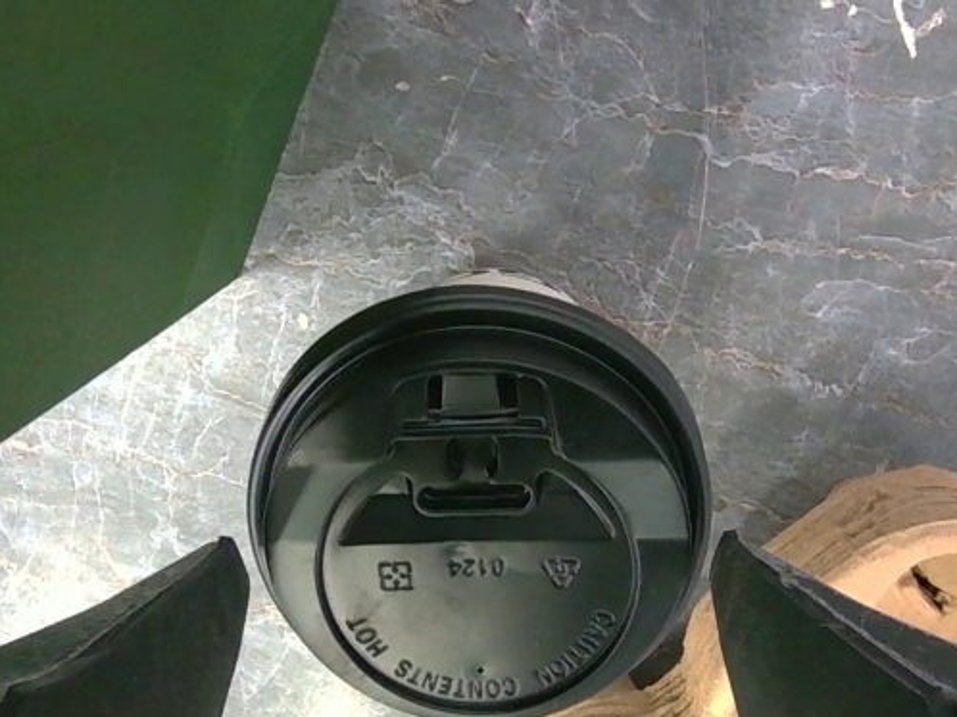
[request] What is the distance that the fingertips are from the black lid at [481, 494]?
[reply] about 1.1 cm
